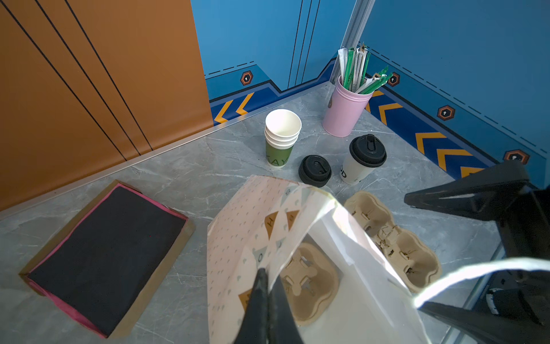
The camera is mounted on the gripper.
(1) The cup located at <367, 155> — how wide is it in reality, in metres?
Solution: 0.082 m
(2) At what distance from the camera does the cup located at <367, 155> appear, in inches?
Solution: 18.2 in
